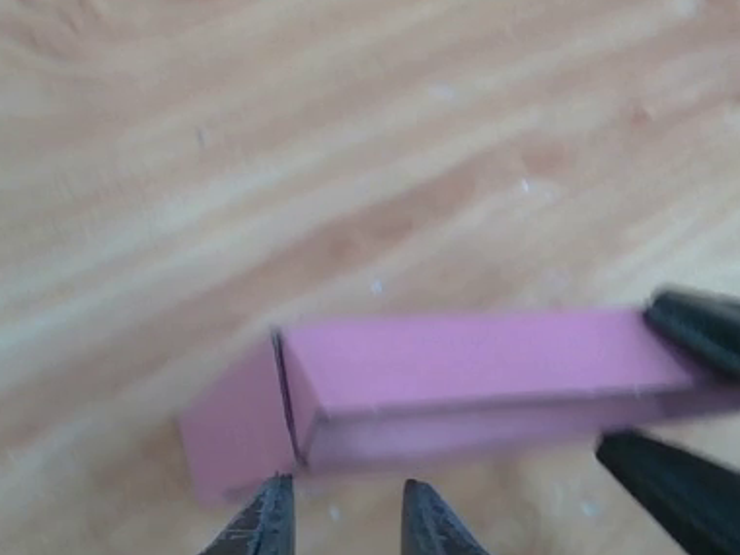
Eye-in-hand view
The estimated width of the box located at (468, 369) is 2.7 cm.
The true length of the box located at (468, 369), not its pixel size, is 11.3 cm.
